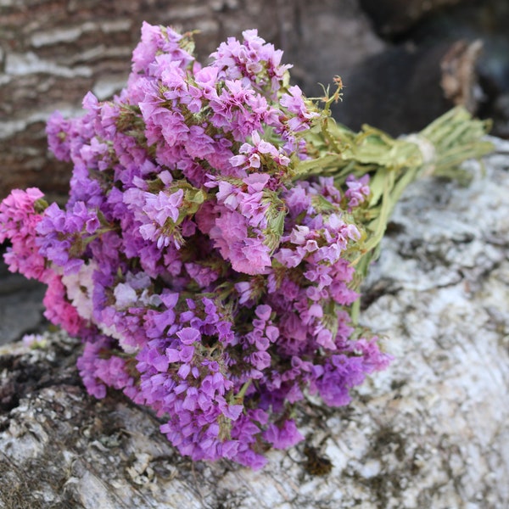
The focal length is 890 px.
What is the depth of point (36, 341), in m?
0.66
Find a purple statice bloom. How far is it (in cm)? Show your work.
Location: (160, 215)
Endpoints: (152, 240), (167, 193)
Apparent size = sqrt((167 - 152)^2 + (240 - 193)^2) = 49 px
Physical size ≈ 2.7 cm
Depth = focal length * physical size / apparent size = 890 * 2.7 / 49 = 49.0 cm
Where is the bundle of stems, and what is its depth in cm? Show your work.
Location: (391, 166)
Endpoints: (296, 176), (489, 122)
Apparent size = sqrt((489 - 296)^2 + (176 - 122)^2) = 200 px
Physical size ≈ 15.3 cm
Depth = focal length * physical size / apparent size = 890 * 15.3 / 200 = 68.1 cm
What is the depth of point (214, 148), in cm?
50.2
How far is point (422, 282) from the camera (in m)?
0.71
